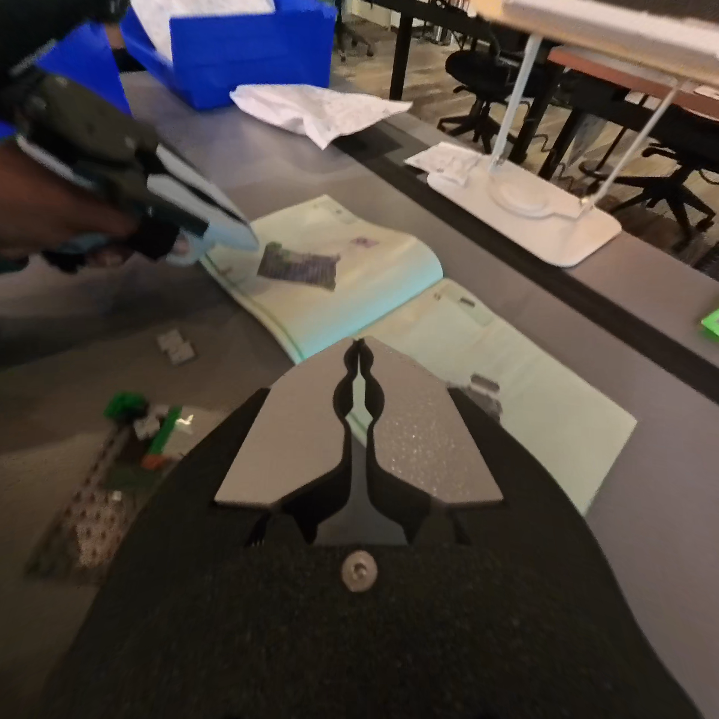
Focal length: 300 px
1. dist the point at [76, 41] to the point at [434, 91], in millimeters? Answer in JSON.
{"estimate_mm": 3444}
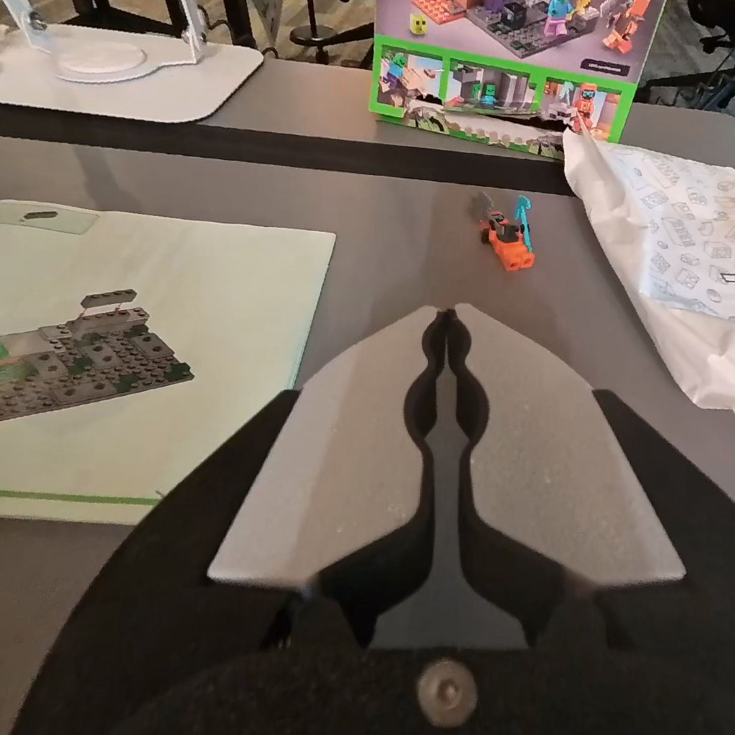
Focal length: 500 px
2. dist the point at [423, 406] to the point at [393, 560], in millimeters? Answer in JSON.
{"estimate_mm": 37}
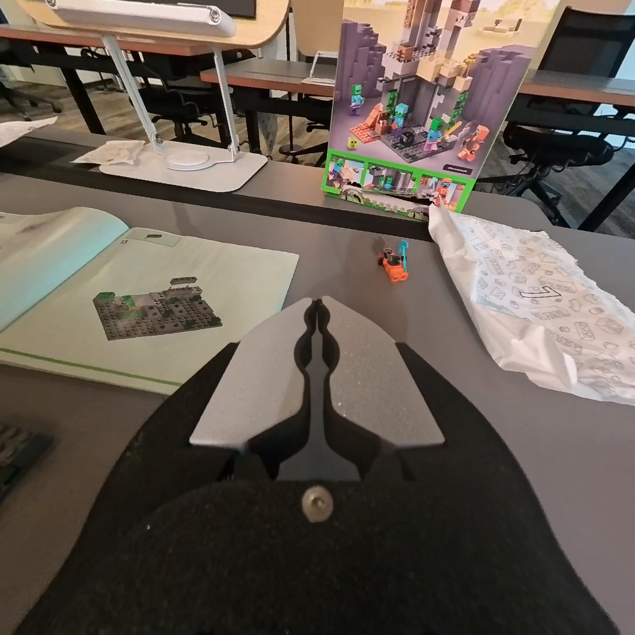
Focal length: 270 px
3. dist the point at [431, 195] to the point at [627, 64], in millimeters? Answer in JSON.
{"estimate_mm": 4777}
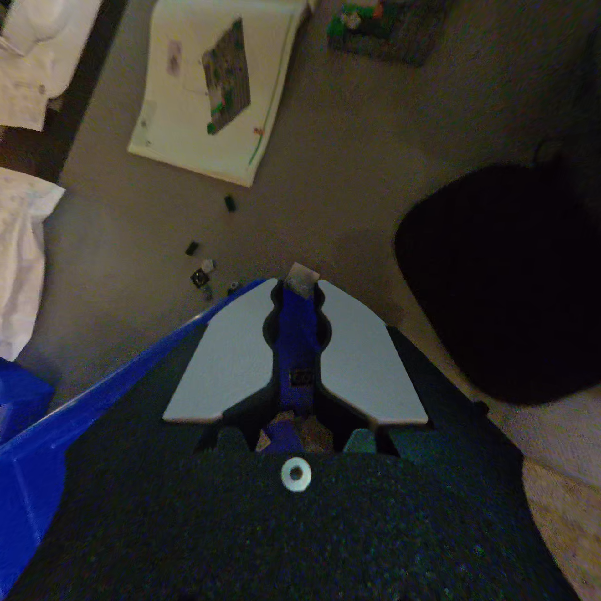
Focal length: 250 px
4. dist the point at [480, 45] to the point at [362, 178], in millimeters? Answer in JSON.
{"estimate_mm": 151}
